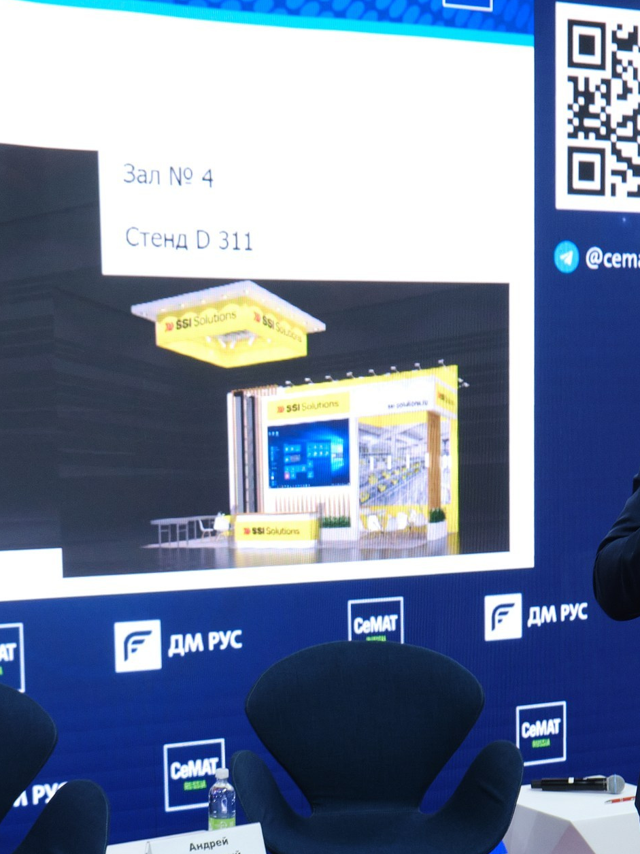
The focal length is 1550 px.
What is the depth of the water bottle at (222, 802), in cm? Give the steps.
Edge pixels: (222, 767), (222, 828)
Physical span across the view ≈ 14.7 cm
Span in pixels = 828 − 767 = 61 px
Depth = focal length × physical span / span in pixels = 1550 × 14.7 / 61 = 373.5 cm
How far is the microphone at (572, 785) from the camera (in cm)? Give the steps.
Edge pixels: (530, 784), (626, 784)
Physical span across the view ≈ 26.6 cm
Span in pixels = 626 − 530 = 96 px
Depth = focal length × physical span / span in pixels = 1550 × 26.6 / 96 = 429.5 cm
